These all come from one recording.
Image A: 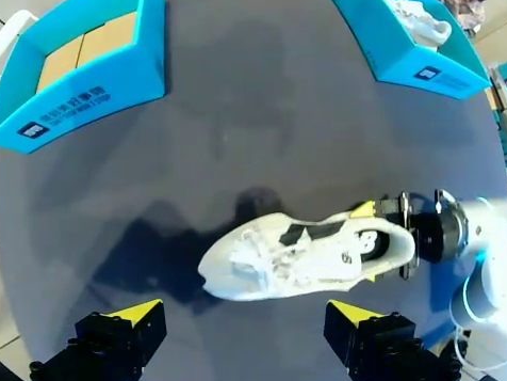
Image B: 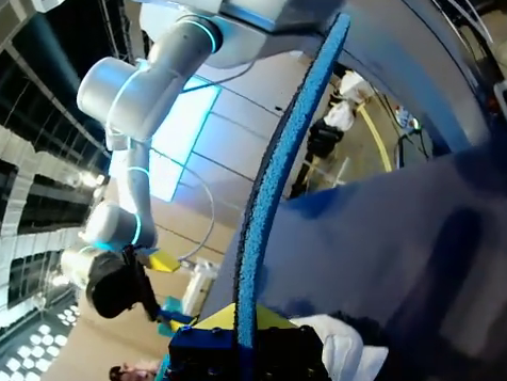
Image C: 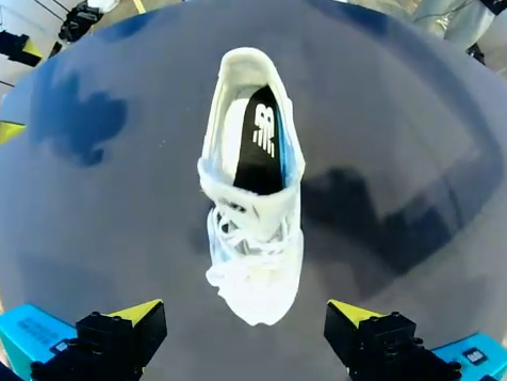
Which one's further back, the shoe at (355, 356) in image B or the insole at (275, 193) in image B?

The shoe.

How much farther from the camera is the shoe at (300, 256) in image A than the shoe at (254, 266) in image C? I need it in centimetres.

4.9 centimetres.

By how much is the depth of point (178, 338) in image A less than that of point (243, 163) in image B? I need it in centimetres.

200.5 centimetres.

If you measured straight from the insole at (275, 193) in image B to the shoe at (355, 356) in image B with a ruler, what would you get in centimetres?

21.9 centimetres.

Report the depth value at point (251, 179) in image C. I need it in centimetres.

23.4 centimetres.

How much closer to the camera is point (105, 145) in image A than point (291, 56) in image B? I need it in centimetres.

213.4 centimetres.

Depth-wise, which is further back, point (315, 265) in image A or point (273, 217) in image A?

Point (273, 217) in image A.

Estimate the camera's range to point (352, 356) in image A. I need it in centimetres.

6.6 centimetres.

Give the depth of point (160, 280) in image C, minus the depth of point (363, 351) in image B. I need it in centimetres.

10.4 centimetres.

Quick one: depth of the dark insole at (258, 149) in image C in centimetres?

23.4 centimetres.

